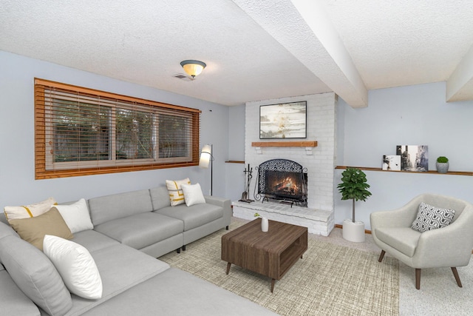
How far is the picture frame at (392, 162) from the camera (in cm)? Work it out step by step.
Endpoints: (382, 163), (401, 163)
Real size ≈ 32.2 cm
Size in pixels = 401 − 382 = 19 px
Focal length ≈ 230 px
Distance = focal length × real size / size in pixels = 230 × 32.2 / 19 = 389.8 cm
